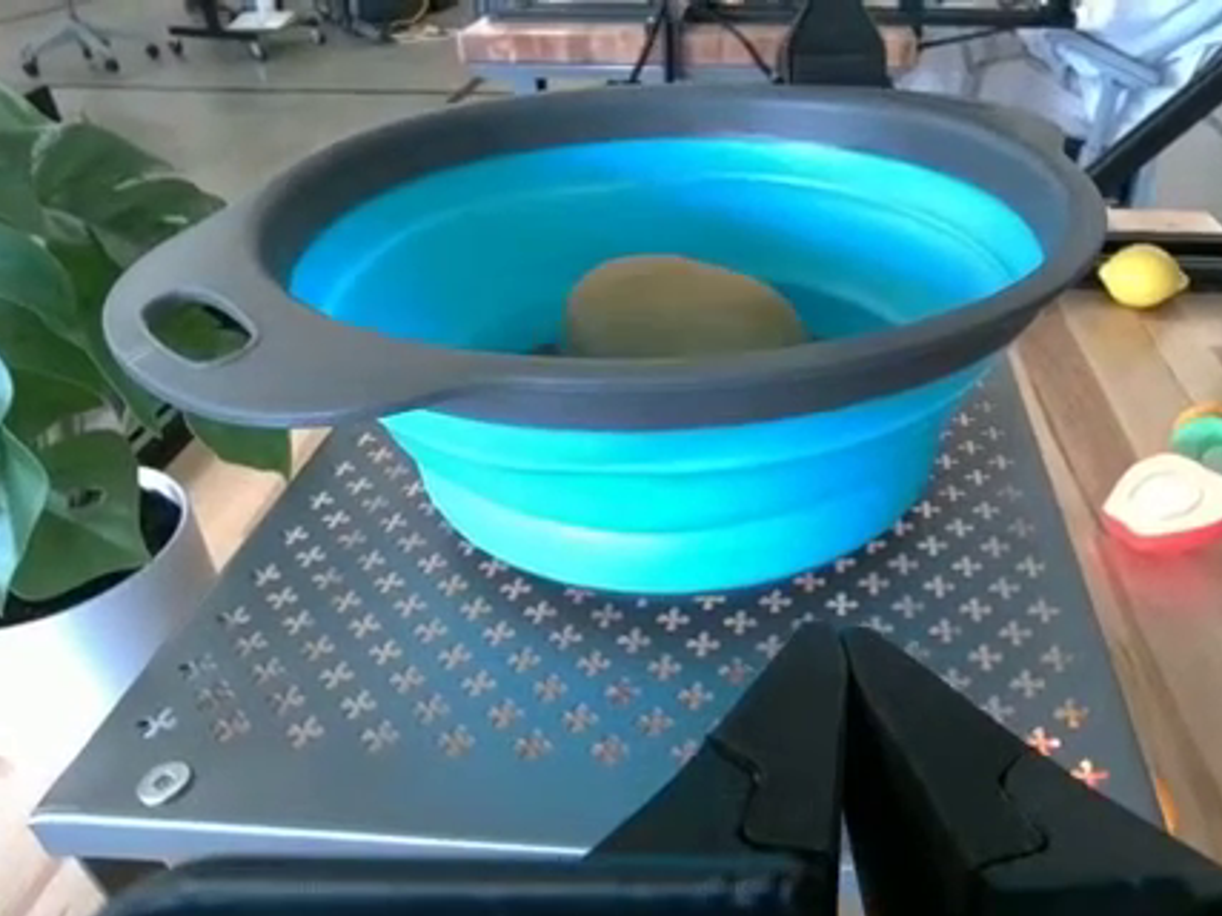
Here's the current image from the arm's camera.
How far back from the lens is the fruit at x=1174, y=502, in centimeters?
46.8
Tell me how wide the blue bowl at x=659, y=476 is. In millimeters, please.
169
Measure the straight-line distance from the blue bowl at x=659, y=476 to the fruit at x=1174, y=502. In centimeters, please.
36.8
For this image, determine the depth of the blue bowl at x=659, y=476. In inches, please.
7.2
